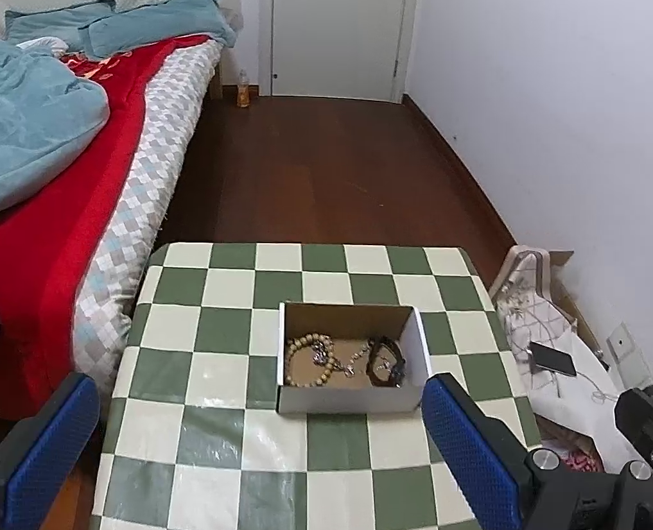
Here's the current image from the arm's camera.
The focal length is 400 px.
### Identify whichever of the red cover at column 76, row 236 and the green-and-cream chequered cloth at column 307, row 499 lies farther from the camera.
The red cover.

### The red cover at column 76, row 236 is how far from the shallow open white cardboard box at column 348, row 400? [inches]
About 19.6in.

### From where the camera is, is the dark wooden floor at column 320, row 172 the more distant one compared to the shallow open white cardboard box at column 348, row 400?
Yep.

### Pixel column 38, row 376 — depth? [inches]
About 18.9in.

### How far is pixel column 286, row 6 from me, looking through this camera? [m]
About 1.930m.

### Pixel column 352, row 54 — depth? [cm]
About 220.7cm.

